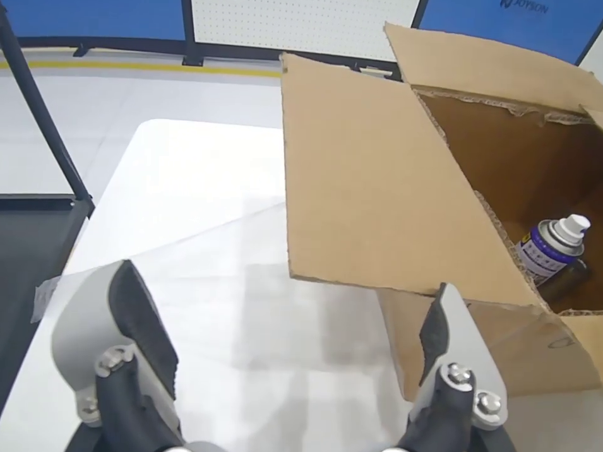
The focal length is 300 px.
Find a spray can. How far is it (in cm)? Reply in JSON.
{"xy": [554, 243], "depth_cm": 25.2}
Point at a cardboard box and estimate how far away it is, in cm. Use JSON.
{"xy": [391, 167], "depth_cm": 18.1}
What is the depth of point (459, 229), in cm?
15.9
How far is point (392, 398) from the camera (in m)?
0.26
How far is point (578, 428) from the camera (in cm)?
25.8
